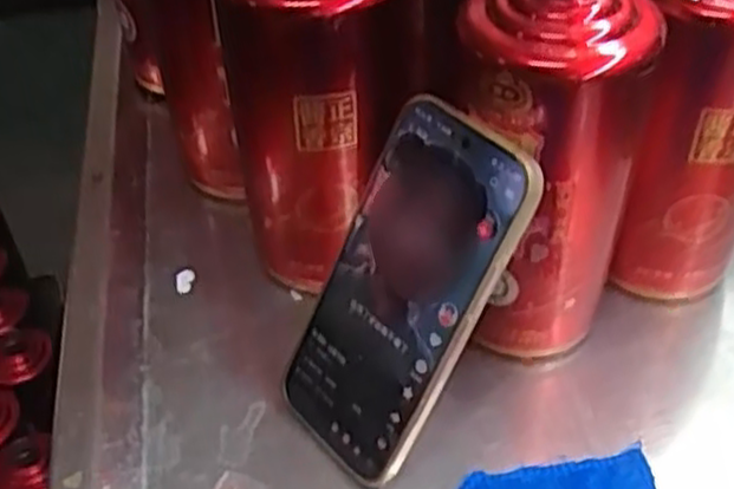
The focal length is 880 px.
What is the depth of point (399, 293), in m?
0.367
